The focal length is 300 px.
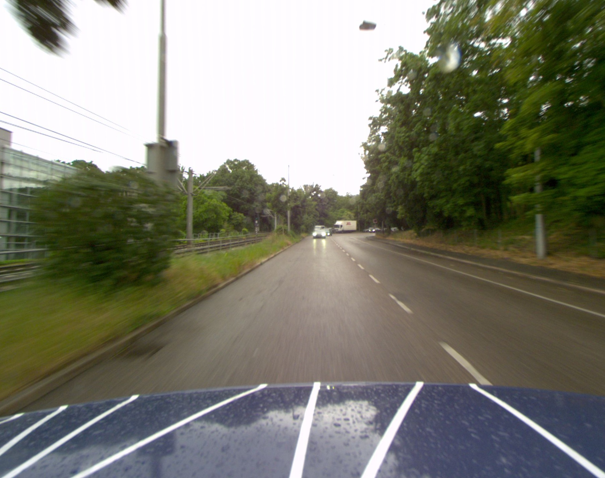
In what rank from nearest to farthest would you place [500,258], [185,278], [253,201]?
[185,278]
[500,258]
[253,201]

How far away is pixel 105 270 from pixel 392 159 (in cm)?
1940

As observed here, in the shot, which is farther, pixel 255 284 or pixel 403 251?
pixel 403 251

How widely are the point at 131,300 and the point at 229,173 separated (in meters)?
77.7

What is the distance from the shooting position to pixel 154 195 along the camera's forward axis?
20.2 feet

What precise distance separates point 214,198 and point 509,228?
179 ft

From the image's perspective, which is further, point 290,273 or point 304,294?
point 290,273

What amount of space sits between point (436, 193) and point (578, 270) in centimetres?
1088

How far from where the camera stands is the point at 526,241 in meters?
14.1

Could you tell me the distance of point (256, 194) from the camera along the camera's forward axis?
71524mm

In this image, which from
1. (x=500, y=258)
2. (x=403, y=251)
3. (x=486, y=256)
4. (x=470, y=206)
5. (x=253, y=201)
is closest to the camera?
(x=500, y=258)

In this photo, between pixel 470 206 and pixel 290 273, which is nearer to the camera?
pixel 290 273

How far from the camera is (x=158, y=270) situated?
6816 millimetres

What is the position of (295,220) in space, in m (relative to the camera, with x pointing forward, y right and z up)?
(41.41, -0.88, 2.56)

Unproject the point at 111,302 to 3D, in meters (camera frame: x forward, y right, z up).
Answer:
(5.38, -3.23, -1.06)

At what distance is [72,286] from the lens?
496 cm

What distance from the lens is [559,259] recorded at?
11.0 metres

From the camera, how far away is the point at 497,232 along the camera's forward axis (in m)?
17.4

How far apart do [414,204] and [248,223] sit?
174 ft

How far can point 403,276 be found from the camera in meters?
10.4

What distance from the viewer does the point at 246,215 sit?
67.6 m

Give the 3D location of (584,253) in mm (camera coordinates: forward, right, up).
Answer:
(9966, 9707, -505)

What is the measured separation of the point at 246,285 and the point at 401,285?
472 centimetres
